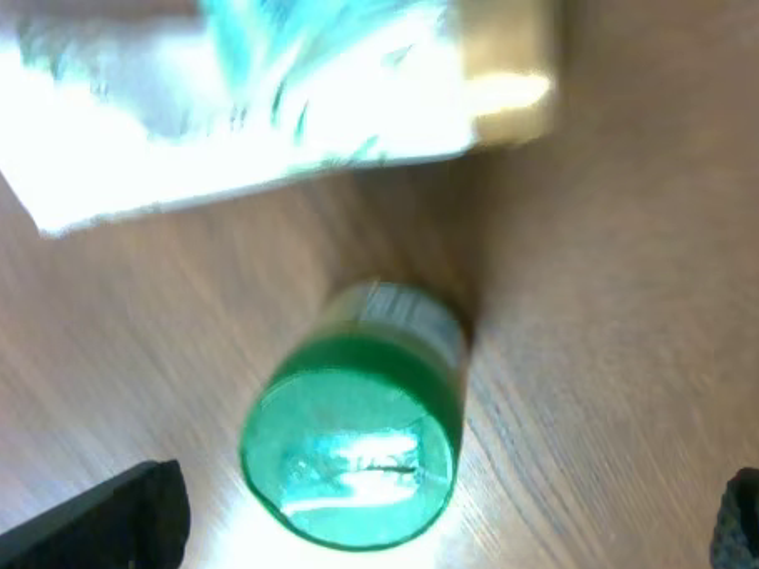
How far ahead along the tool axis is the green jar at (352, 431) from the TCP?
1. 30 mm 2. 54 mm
2.

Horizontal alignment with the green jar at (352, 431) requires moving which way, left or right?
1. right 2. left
2.

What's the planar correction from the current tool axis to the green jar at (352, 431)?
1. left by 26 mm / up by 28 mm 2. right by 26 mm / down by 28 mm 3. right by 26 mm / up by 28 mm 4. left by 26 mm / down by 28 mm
4.

